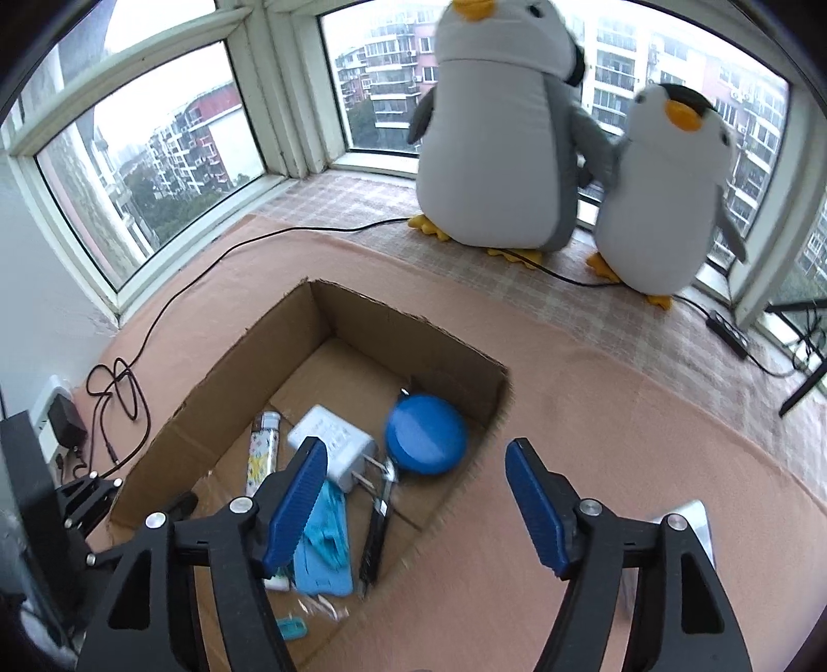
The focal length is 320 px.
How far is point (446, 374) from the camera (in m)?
0.20
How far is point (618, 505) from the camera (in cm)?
16.6
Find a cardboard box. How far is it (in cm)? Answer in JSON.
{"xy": [328, 346], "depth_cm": 25.8}
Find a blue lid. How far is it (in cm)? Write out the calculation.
Position in the image: (426, 437)
Edges: (385, 434), (466, 434)
Size in pixels = 466 - 385 = 81 px
Physical size ≈ 4.8 cm
Depth = focal length * physical size / size in pixels = 320 * 4.8 / 81 = 19.0 cm
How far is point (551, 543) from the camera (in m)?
0.06
